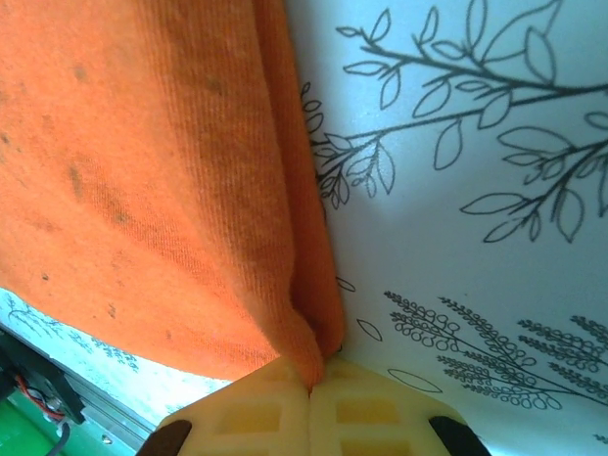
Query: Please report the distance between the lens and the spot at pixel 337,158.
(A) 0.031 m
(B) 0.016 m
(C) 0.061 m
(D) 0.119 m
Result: (C)
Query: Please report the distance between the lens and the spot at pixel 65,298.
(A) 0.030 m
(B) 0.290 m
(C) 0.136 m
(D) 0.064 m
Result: (C)
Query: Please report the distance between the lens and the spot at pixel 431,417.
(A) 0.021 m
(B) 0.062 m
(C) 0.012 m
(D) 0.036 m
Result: (B)
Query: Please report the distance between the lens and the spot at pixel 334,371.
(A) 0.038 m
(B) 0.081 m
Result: (B)
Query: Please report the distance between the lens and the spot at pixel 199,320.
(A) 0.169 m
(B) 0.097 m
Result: (B)
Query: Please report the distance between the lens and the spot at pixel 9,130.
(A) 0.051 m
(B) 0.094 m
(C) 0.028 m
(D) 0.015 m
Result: (B)
